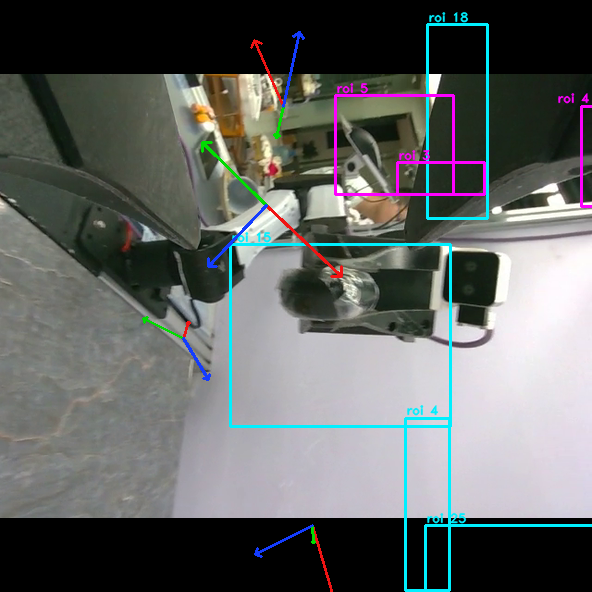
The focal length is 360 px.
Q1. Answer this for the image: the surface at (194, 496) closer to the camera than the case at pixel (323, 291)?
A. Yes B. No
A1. B.

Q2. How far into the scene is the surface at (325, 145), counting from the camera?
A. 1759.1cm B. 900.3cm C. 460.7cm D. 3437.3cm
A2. C.

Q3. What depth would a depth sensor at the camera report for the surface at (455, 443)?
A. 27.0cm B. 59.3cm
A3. B.

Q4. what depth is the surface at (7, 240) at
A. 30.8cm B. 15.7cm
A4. A.

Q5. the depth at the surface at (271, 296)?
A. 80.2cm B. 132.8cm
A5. A.

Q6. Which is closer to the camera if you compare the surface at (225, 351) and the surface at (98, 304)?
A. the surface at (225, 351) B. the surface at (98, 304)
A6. B.

